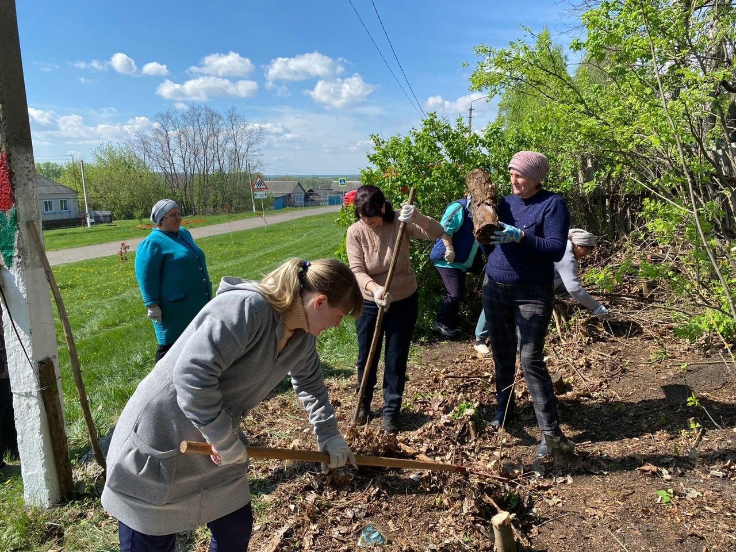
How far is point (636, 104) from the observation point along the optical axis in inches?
142

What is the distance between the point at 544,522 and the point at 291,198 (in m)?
73.5

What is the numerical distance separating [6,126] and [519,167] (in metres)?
3.01

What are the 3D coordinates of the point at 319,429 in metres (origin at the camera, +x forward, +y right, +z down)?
(2.23, -0.22, 0.70)

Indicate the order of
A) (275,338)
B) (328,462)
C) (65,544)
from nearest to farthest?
(275,338) → (328,462) → (65,544)

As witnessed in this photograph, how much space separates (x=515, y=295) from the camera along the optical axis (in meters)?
3.24

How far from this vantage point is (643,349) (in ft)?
16.4

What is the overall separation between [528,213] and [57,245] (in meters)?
24.5

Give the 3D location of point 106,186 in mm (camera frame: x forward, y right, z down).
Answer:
(43188, -23141, -7900)

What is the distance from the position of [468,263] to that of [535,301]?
7.80 feet

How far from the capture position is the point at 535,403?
129 inches

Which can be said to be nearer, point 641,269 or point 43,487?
point 43,487

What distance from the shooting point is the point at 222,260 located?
50.0 ft

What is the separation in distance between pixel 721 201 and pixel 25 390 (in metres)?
5.56

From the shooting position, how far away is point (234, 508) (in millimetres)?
1972

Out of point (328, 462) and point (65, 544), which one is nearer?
point (328, 462)

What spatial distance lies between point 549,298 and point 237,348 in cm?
224

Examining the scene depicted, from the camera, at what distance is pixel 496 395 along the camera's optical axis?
4.16m

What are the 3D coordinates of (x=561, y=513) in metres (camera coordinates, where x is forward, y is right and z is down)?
(2.87, 1.13, 1.39)

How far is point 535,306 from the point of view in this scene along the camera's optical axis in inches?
125

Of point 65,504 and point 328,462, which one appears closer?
point 328,462

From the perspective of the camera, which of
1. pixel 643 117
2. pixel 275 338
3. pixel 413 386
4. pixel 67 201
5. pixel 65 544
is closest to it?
pixel 275 338

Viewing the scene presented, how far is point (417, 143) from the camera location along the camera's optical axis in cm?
603
